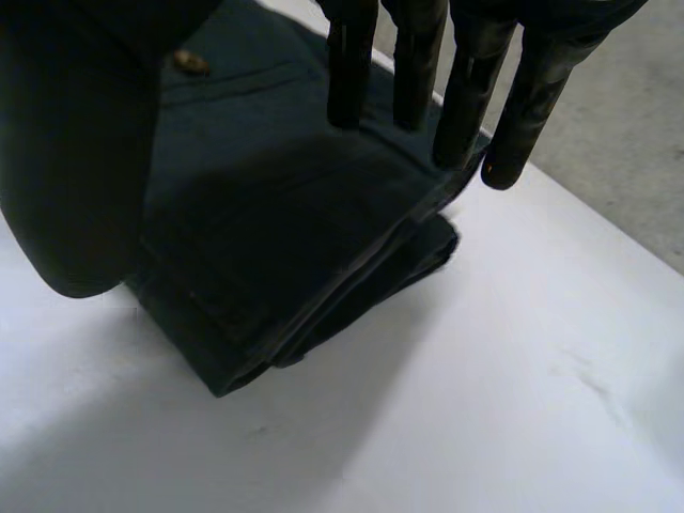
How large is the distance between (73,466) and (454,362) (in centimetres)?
15.1

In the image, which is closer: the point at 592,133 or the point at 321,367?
the point at 321,367

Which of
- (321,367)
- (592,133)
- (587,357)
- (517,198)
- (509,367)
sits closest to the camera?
(321,367)

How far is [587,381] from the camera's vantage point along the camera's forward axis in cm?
23.6

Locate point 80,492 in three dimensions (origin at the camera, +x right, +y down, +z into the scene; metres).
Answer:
(-0.062, 0.058, 0.100)

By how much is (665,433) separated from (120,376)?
11.00 inches

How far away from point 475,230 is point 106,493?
0.272m

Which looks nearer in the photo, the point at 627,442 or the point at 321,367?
the point at 321,367

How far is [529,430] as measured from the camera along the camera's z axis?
0.612 feet

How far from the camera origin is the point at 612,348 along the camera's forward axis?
0.913ft

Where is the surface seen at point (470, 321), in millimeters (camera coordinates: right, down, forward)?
(71, 36, 225)

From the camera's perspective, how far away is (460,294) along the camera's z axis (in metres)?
0.238

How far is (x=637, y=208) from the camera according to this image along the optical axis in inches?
20.61

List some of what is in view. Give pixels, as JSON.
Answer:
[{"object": "stacked folded layers", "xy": [267, 247]}]

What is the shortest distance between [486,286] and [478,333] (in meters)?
0.048

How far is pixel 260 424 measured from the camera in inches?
5.22

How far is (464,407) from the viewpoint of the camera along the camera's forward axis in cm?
17.8

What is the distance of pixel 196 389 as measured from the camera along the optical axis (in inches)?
5.16
